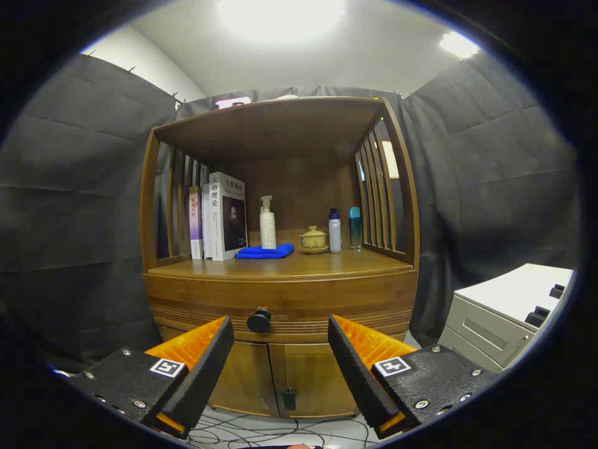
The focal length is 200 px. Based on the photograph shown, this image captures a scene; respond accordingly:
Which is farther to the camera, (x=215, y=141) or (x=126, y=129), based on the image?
(x=126, y=129)

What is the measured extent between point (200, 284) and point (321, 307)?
8.56 inches

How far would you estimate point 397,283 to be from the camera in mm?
305

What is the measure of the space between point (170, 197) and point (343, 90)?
1.540m

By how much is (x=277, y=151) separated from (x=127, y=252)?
87.7 cm

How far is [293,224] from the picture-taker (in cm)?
68.3

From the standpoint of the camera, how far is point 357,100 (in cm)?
33.0

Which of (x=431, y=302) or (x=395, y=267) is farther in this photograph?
(x=431, y=302)

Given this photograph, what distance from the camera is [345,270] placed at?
34.4cm

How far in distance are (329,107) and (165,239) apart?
1.063 meters

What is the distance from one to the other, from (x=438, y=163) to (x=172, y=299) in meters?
1.438

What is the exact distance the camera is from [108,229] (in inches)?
24.96

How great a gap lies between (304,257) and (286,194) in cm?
28.2

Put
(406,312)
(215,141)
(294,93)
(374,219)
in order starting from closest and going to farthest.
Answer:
(406,312) < (215,141) < (374,219) < (294,93)

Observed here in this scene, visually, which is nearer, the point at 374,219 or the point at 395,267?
the point at 395,267

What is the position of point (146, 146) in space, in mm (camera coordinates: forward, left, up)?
(905, 920, 569)

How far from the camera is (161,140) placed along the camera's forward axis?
394 mm

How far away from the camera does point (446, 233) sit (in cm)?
95.7

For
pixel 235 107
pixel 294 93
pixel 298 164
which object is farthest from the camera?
pixel 294 93

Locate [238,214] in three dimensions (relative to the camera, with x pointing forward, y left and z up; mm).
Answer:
(613, 186, 35)

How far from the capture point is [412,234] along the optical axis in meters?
0.315

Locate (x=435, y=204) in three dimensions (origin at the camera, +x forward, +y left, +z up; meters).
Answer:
(1.031, -0.827, 0.144)

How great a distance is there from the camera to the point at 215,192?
51.3 cm
